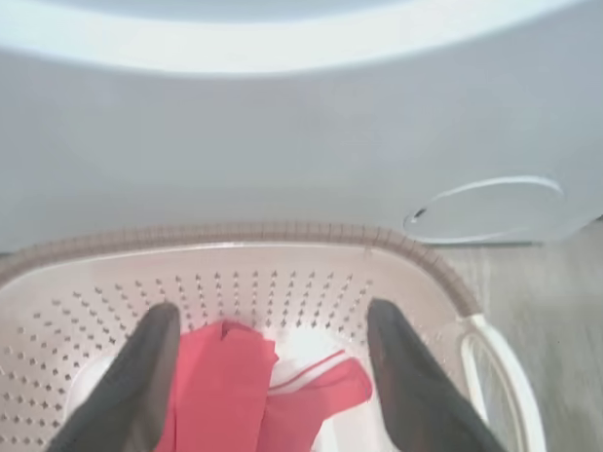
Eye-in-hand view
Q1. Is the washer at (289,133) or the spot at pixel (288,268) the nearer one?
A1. The washer at (289,133), it seems.

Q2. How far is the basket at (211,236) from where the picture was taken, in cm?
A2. About 29.3cm from the camera.

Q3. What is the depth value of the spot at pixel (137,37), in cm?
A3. Approximately 22.6cm.

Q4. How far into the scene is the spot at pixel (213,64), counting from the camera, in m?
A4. Around 0.233m.

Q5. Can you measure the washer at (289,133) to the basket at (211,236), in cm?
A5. About 7.6cm, straight-line.

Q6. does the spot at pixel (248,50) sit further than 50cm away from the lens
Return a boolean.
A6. False

